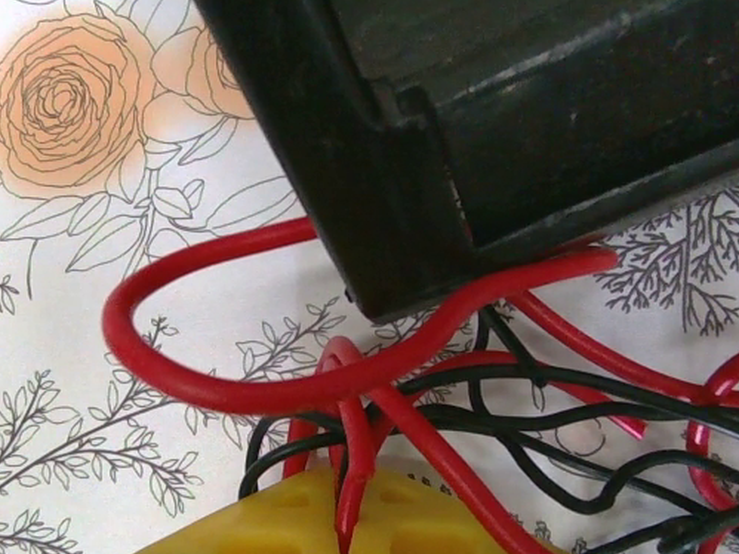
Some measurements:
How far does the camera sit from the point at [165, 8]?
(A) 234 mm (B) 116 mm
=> B
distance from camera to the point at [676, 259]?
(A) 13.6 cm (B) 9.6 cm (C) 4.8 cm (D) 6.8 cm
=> B
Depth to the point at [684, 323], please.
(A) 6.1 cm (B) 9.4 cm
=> B
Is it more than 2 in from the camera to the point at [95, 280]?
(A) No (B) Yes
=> B
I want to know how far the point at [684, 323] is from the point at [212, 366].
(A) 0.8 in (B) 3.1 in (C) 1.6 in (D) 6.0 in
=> B
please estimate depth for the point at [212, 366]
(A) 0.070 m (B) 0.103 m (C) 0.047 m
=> B
